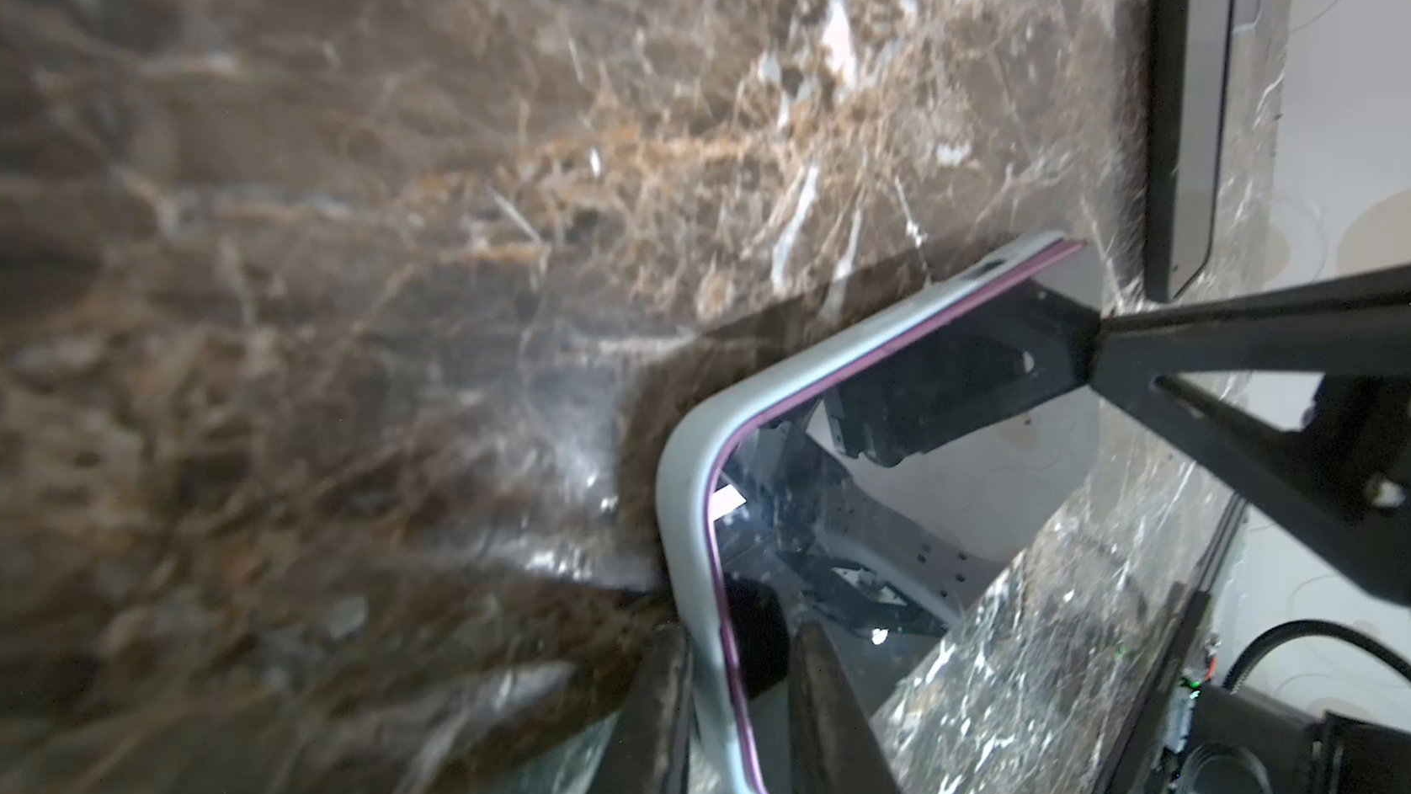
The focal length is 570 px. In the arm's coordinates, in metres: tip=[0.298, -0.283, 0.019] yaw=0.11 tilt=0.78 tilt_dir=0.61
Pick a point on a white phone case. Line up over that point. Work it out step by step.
White phone case: at (710, 430)
Going straight down, the gripper lands at: (734, 661)
Error right in the picture: about -0.004 m
Error up in the picture: about 0.038 m
Picture right, in the arm's axes = (cos(yaw), sin(yaw)) = (cos(0.11), sin(0.11)) = (0.994, 0.110)
Picture up, in the arm's axes = (-sin(yaw), cos(yaw)) = (-0.110, 0.994)
Move = error right * picture right + error up * picture up = -0.004 * (0.994, 0.110) + 0.038 * (-0.110, 0.994) = (-0.008, 0.037) m
Goal = tip + move = (0.298, -0.283) + (-0.008, 0.037) = (0.290, -0.246) m
Distance to move = sqrt((-0.008)^2 + 0.037^2) = 0.038 m
Already lined up (within 0.02 m)? 0.038 >= 0.02, so no
